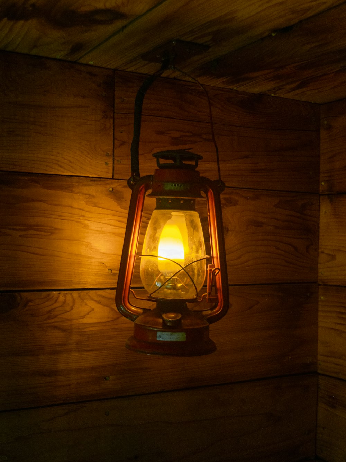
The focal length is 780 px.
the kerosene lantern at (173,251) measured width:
122 millimetres
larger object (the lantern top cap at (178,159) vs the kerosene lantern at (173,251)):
the kerosene lantern
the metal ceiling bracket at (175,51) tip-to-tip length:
85 millimetres
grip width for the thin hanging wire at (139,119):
9 millimetres
